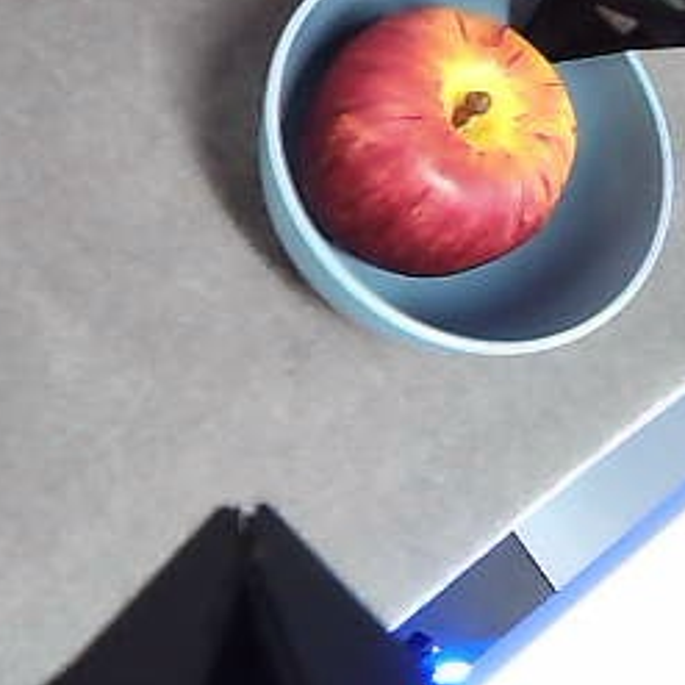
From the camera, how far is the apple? roughly 33.3 centimetres
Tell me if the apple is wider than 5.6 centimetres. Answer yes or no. yes
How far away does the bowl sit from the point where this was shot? roughly 35.8 centimetres
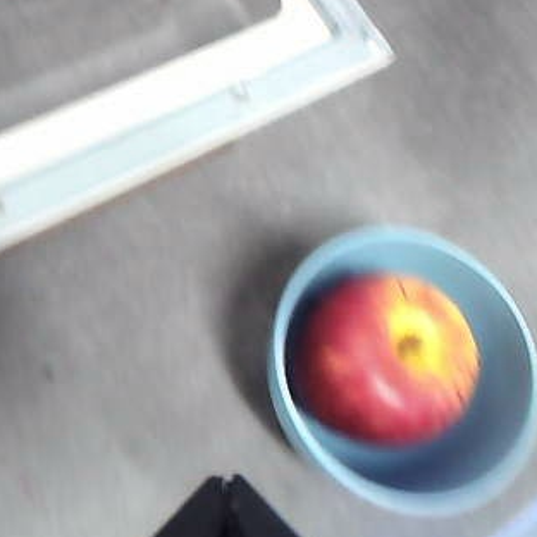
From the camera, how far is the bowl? roughly 32.9 centimetres
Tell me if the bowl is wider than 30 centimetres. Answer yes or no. no
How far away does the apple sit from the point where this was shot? roughly 31.4 centimetres
